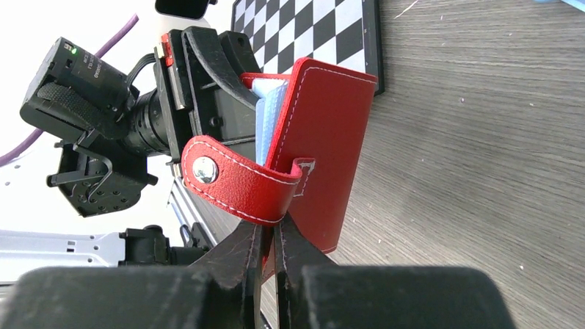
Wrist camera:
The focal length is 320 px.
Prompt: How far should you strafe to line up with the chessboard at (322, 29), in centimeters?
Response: 5.6 to the right

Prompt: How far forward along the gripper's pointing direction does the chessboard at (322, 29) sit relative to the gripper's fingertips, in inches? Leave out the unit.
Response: 10.9

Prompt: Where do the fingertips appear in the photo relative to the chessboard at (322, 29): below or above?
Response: below

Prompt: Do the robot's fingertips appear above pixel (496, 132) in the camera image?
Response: no

